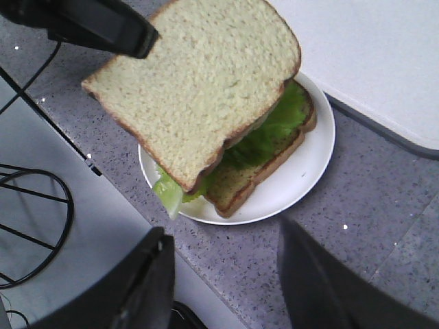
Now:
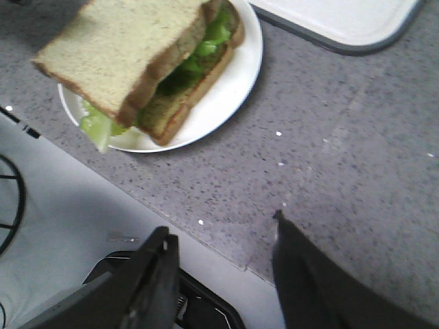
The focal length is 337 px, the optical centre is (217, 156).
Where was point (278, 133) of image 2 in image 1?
[344, 227]
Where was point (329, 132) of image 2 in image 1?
[400, 236]
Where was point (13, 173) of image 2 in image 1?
[66, 198]
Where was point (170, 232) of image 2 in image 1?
on the gripper
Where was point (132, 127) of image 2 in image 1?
[200, 196]
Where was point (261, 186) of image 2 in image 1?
hidden
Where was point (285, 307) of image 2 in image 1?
on the gripper
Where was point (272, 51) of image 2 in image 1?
[343, 140]
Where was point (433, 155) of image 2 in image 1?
out of view
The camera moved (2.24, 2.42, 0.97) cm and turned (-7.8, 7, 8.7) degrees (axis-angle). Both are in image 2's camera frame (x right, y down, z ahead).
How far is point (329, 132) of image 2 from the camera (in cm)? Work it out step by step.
Match in image 1: (400, 236)
Lens distortion: small
With the camera's turn undone = (400, 236) rotated by (7.8, -7, -8.7) degrees = (353, 162)
Parallax in y = 162 - 132 = 30 px
Pixels from centre = 162 - 156 = 6 px
Depth = (focal length · move down - pixels from centre · move ahead) / parallax = (337 · 2.42 - 6 · 0.97) / 30 = (815.54 - 5.82) / 30 = 809.72 / 30 = 27.0 cm
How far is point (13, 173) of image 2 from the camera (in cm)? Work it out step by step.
Match in image 1: (66, 198)
Lens distortion: small
With the camera's turn undone = (66, 198) rotated by (7.8, -7, -8.7) degrees = (21, 180)
Parallax in x = 21 - 13 = 8 px, too small to triangulate
Depth ≈ 124.4 cm
